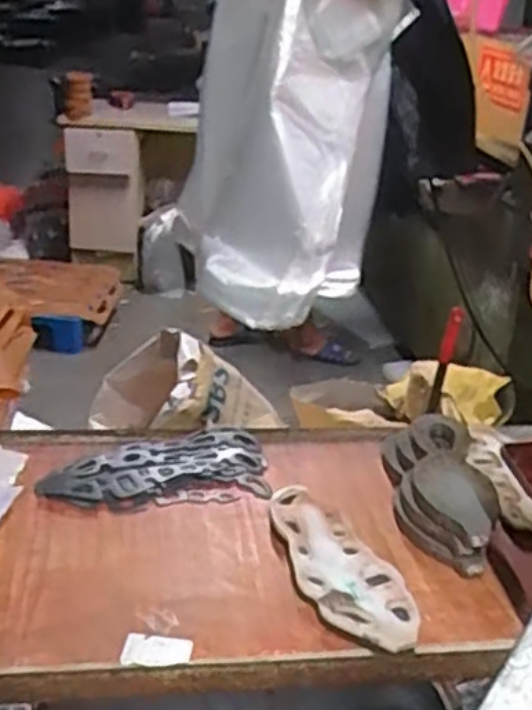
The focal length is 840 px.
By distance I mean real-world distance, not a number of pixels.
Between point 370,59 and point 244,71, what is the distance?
137mm

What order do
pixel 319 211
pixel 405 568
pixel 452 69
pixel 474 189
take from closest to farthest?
pixel 319 211
pixel 405 568
pixel 452 69
pixel 474 189

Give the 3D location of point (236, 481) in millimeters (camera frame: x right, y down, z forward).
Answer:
(-42, 181, 1185)

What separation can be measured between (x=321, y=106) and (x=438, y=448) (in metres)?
0.529

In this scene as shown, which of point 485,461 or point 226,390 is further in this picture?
point 226,390

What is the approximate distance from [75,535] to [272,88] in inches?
23.68

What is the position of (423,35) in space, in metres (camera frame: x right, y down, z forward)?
(0.207, -0.417, 1.112)

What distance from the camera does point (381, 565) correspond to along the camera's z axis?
997mm

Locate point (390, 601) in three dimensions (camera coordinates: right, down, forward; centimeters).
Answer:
(14.3, 28.3, 94.5)

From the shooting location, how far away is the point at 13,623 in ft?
2.984

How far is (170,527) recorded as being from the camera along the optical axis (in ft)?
3.598

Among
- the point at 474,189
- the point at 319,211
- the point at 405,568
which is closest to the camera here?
the point at 319,211

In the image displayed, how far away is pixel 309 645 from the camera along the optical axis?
0.914 metres

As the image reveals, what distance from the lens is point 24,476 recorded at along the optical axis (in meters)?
1.174

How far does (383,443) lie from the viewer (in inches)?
50.20

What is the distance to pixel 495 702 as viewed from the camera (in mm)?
429

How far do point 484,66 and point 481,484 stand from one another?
4.960ft

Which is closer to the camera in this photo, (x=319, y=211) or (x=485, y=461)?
(x=319, y=211)

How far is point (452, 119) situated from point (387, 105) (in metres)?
0.276

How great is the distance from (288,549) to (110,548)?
0.741 ft

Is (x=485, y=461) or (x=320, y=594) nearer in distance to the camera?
(x=320, y=594)

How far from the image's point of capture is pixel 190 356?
6.714ft

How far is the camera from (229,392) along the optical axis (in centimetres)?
212.6
